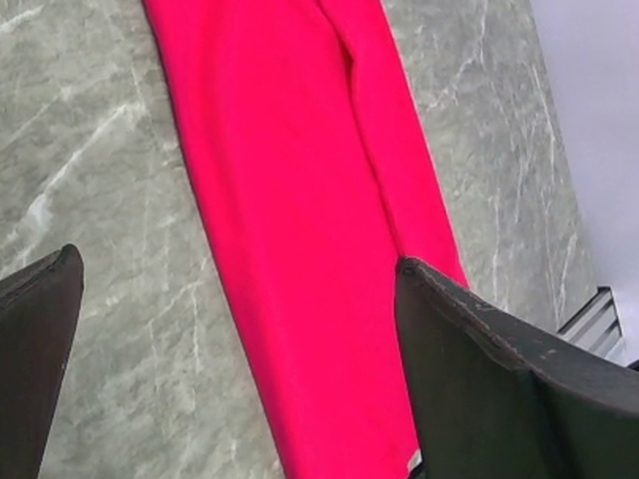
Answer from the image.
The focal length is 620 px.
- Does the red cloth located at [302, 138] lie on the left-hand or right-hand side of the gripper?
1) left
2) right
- 2
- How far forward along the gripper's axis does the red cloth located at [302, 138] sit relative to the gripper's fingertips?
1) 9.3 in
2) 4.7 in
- 1
